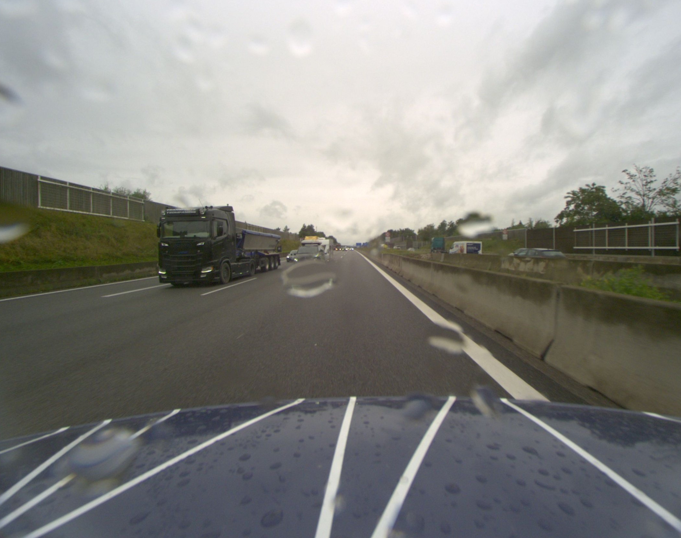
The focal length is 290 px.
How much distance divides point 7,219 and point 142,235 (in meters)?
9.85

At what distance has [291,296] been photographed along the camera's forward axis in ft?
34.1

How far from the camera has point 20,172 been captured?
20.7 metres

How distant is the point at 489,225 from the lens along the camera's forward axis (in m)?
74.5

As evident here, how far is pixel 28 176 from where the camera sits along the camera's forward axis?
21.2m

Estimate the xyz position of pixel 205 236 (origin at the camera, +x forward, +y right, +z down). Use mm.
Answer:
(13205, -5904, -1478)

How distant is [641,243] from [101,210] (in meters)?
48.1

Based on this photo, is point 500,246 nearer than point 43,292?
No

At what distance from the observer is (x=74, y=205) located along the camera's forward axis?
24682 millimetres

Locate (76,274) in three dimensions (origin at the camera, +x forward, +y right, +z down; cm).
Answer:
(1556, -1325, 20)

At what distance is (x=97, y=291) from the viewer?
45.6ft

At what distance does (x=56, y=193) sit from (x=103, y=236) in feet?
16.4

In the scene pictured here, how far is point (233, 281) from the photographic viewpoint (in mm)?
15115

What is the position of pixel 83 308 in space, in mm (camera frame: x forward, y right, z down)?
(9961, -8206, 1219)

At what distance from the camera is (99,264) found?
20.1m

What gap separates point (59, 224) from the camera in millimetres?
20558

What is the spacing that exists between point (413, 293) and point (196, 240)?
376 inches

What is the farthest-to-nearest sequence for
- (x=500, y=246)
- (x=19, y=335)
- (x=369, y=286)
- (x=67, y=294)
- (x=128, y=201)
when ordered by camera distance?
(x=500, y=246) → (x=128, y=201) → (x=67, y=294) → (x=369, y=286) → (x=19, y=335)

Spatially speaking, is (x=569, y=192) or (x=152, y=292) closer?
(x=152, y=292)

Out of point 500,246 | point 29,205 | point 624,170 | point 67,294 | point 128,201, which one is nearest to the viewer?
point 67,294

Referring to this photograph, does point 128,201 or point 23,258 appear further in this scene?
point 128,201

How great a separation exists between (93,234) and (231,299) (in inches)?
728

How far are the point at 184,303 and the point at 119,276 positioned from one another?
11.5 metres
